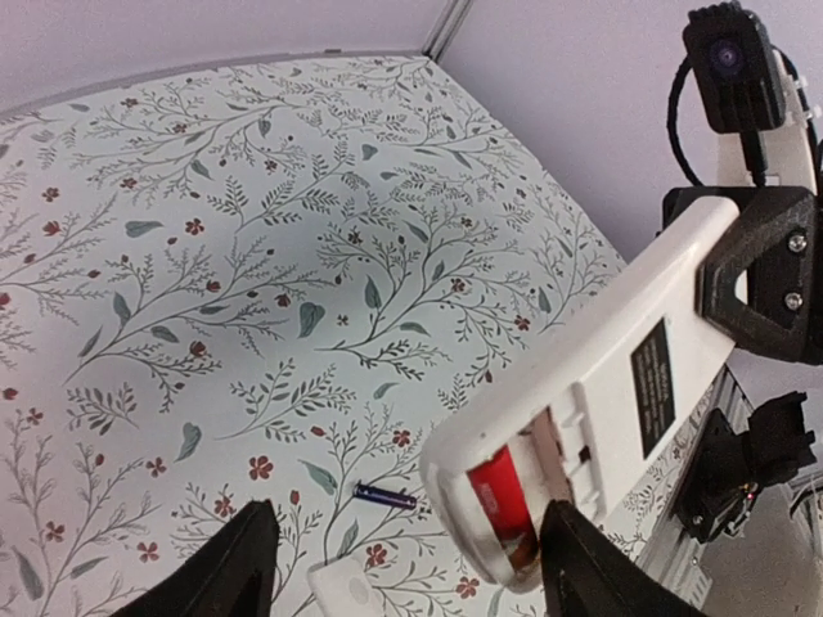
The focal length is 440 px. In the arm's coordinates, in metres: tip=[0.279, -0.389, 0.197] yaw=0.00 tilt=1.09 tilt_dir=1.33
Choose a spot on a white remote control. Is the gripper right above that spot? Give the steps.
White remote control: pixel (341, 588)
Spot straight below the gripper: (409, 529)
Error right in the picture ≈ 0.037 m (measured in the arm's xy plane; from this camera angle, the point appears left of the landing spot)
Error up in the picture ≈ -0.025 m
Picture right, in the arm's axes = (cos(yaw), sin(yaw)) = (cos(0.00), sin(0.00)) = (1.000, 0.000)
Picture up, in the arm's axes = (-sin(yaw), cos(yaw)) = (0.000, 1.000)
Move = error right * picture right + error up * picture up = 0.037 * (1.000, 0.000) + (-0.025) * (0.000, 1.000) = (0.037, -0.025) m
New position = tip + move = (0.279, -0.389) + (0.037, -0.025) = (0.316, -0.414) m
Distance to move = sqrt(0.037^2 + (-0.025)^2) = 0.045 m
Lined up (within 0.02 m)? 0.045 >= 0.02, so no
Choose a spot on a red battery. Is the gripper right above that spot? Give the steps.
Red battery: pixel (495, 482)
Spot straight below the gripper: (409, 529)
Error right in the picture ≈ 0.004 m
Error up in the picture ≈ 0.006 m
Picture right, in the arm's axes = (cos(yaw), sin(yaw)) = (cos(0.00), sin(0.00)) = (1.000, 0.000)
Picture up, in the arm's axes = (-sin(yaw), cos(yaw)) = (0.000, 1.000)
Move = error right * picture right + error up * picture up = 0.004 * (1.000, 0.000) + 0.006 * (0.000, 1.000) = (0.004, 0.006) m
New position = tip + move = (0.279, -0.389) + (0.004, 0.006) = (0.283, -0.383) m
Distance to move = sqrt(0.004^2 + 0.006^2) = 0.007 m
Lined up (within 0.02 m)? 0.007 < 0.02, so yes
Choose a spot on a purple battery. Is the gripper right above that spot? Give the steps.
Purple battery: pixel (387, 498)
Spot straight below the gripper: (409, 529)
Error right in the picture ≈ 0.066 m (measured in the arm's xy plane; from this camera angle, the point appears left of the landing spot)
Error up in the picture ≈ 0.038 m
Picture right, in the arm's axes = (cos(yaw), sin(yaw)) = (cos(0.00), sin(0.00)) = (1.000, 0.000)
Picture up, in the arm's axes = (-sin(yaw), cos(yaw)) = (0.000, 1.000)
Move = error right * picture right + error up * picture up = 0.066 * (1.000, 0.000) + 0.038 * (0.000, 1.000) = (0.066, 0.038) m
New position = tip + move = (0.279, -0.389) + (0.066, 0.038) = (0.345, -0.351) m
Distance to move = sqrt(0.066^2 + 0.038^2) = 0.076 m
Lined up (within 0.02 m)? 0.076 >= 0.02, so no
